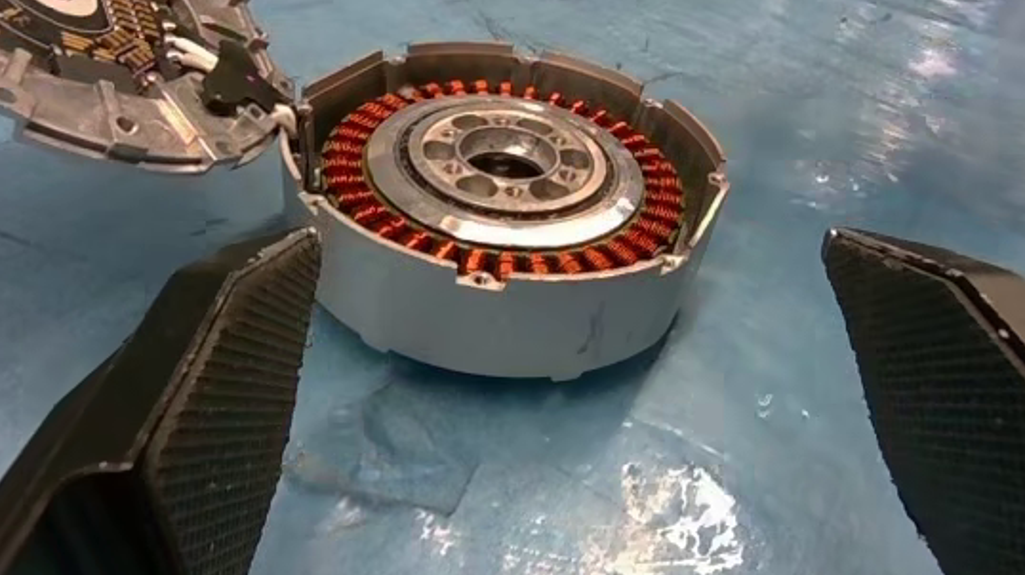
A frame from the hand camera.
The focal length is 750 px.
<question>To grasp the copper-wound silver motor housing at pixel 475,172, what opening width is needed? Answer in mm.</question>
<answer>Approximately 85 mm</answer>
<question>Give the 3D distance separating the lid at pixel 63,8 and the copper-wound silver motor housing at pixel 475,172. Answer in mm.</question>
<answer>Approximately 82 mm</answer>
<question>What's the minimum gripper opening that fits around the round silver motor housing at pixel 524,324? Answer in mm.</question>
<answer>Approximately 86 mm</answer>
